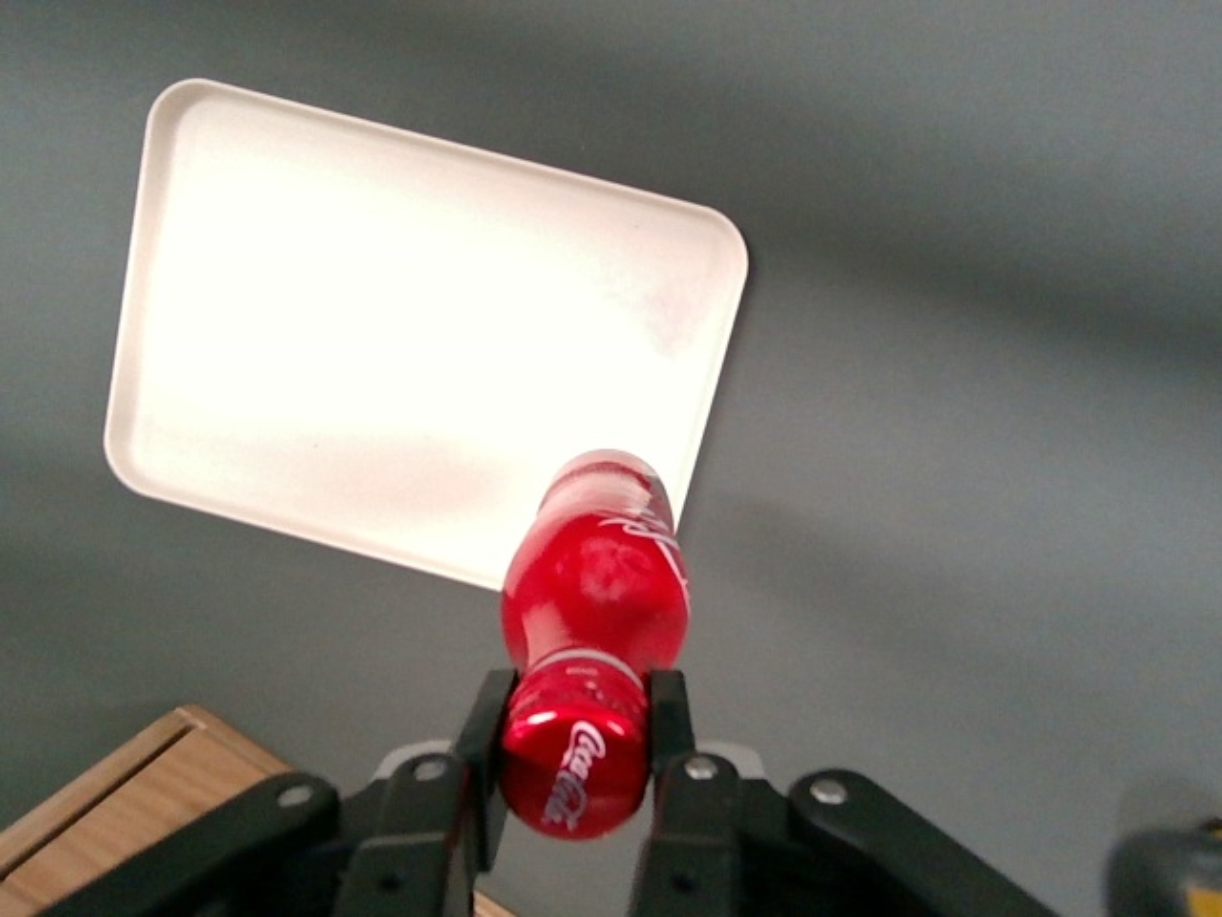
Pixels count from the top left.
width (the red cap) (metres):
0.024
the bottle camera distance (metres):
0.175
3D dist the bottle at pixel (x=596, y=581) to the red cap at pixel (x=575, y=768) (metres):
0.058
